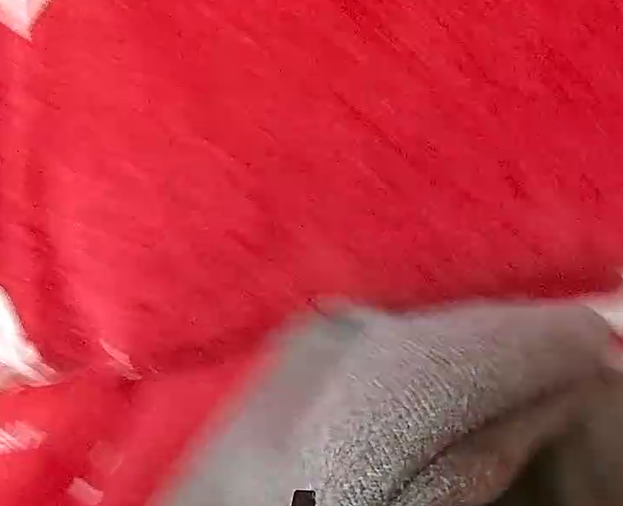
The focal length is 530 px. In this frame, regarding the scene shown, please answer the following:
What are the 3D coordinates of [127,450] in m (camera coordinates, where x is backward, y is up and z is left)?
(-0.438, -0.173, 0.171)

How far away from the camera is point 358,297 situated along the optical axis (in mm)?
316

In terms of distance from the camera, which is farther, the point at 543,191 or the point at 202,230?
the point at 202,230

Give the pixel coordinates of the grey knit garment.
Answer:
(422, 408)

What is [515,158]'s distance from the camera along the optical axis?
0.714ft

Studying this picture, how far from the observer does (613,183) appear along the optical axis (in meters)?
0.204

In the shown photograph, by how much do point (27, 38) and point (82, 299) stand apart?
244 millimetres

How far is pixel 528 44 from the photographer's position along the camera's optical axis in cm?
19.0

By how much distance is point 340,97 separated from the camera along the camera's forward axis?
0.789ft

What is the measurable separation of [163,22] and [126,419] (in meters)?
0.399

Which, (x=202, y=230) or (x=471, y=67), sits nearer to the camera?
(x=471, y=67)

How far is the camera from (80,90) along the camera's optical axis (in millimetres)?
322

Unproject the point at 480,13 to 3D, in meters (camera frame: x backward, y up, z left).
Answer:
(-0.195, 0.102, -0.066)

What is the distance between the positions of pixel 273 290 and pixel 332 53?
157 mm

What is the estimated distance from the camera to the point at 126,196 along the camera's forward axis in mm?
341

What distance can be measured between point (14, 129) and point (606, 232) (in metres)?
0.430

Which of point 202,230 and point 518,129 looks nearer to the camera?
point 518,129

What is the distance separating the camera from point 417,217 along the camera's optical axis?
257 millimetres
